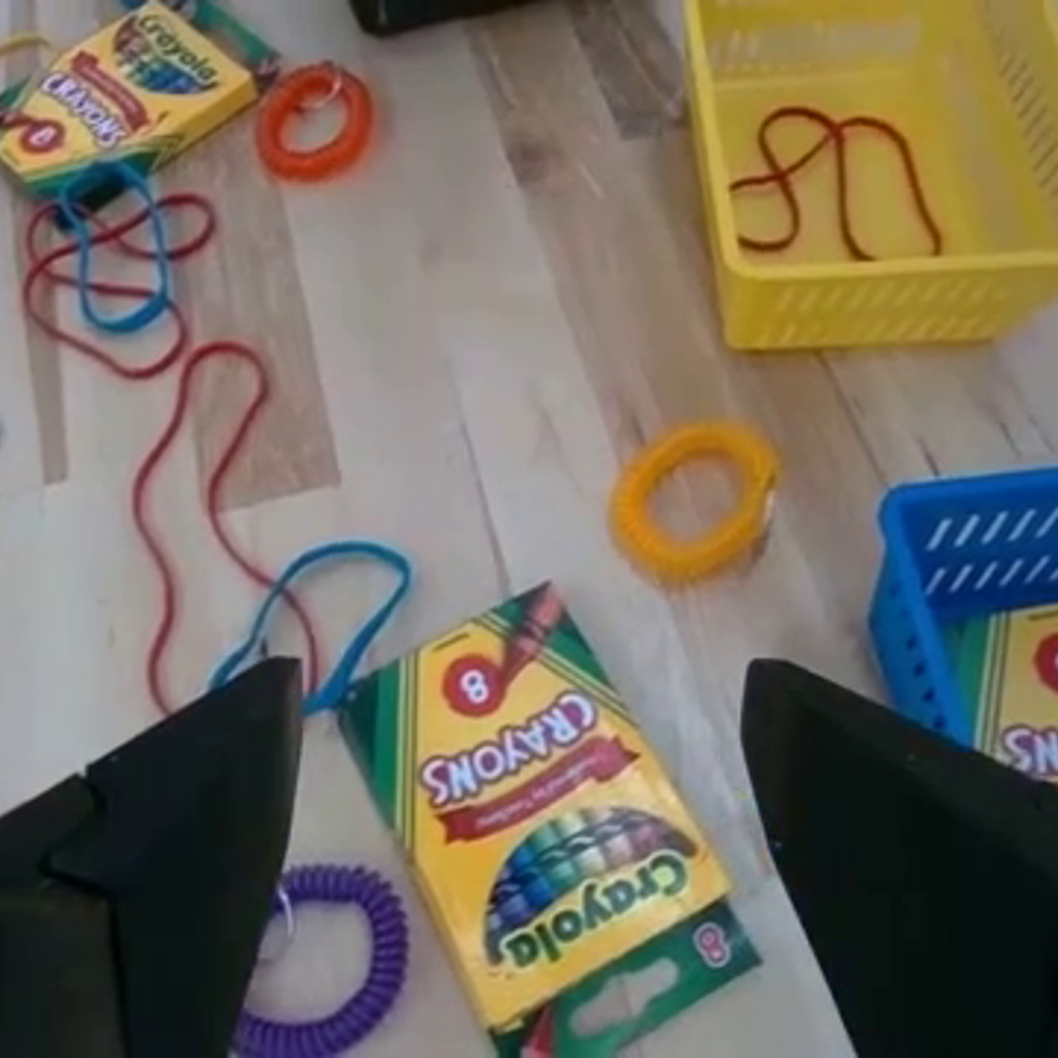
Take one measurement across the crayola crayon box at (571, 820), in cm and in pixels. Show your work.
Real size ≈ 7.2 cm
Endpoints: (426, 900), (663, 770)
Size in the image = sqrt((663 - 426)^2 + (900 - 770)^2) = 270 px
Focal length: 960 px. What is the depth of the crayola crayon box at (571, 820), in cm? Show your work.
Distance = focal length * real size / size in the image = 960 * 7.2 / 270 = 25.6 cm
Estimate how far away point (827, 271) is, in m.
0.264
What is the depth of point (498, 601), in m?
0.292
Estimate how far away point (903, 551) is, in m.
0.226
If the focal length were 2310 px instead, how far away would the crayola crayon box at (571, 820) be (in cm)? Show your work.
Distance = focal length * real size / size in the image = 2310 * 7.2 / 270 = 61.6 cm
